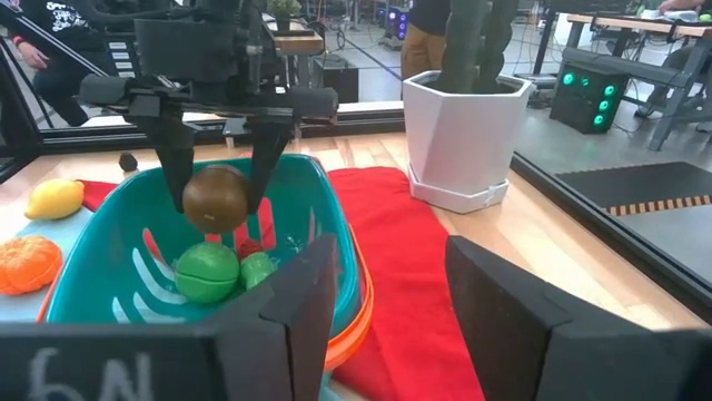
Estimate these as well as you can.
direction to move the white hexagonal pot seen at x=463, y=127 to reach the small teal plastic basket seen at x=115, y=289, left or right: left
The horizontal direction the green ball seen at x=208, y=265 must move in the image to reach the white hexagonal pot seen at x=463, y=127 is right.
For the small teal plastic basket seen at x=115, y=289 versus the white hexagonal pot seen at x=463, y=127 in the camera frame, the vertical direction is down.
